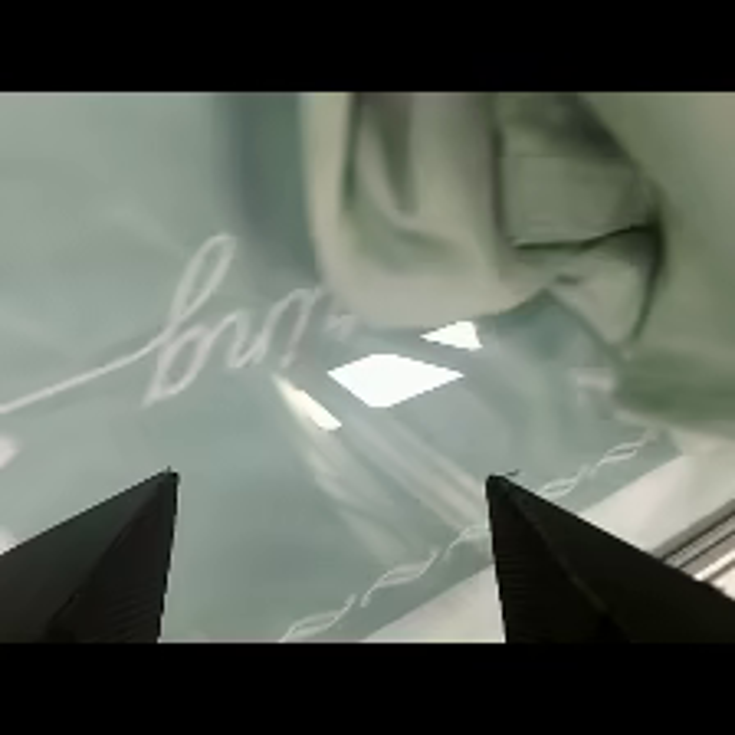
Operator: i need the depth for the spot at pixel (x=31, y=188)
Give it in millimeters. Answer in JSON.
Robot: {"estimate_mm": 173}
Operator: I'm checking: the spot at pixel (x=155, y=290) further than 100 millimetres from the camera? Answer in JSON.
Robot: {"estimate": true}
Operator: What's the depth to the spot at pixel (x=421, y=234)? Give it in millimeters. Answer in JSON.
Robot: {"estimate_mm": 227}
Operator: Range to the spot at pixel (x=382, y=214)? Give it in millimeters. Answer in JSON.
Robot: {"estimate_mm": 219}
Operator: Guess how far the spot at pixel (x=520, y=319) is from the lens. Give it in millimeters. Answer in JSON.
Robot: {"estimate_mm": 262}
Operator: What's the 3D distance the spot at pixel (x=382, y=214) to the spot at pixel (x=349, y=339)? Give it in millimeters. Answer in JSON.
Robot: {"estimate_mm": 37}
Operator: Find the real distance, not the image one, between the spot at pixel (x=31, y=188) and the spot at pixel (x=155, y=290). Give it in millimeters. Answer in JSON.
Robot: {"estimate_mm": 37}
